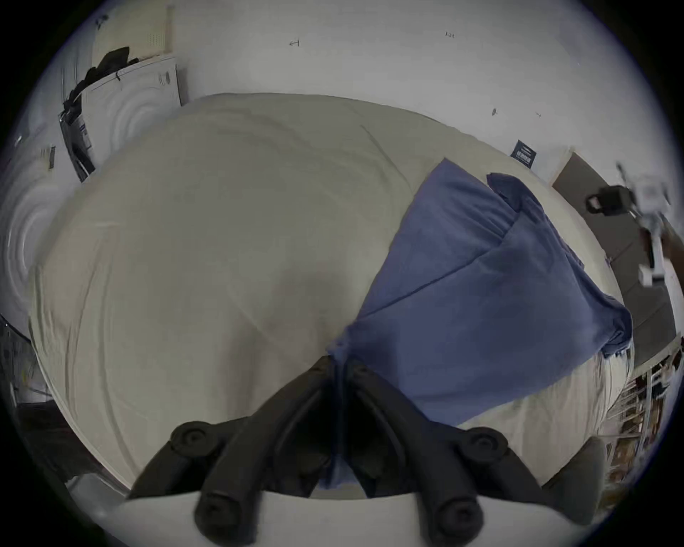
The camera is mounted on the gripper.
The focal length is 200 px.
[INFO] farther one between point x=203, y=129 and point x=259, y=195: Point x=203, y=129
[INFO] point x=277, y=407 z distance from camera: 6 centimetres
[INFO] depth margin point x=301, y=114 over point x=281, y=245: 21 centimetres
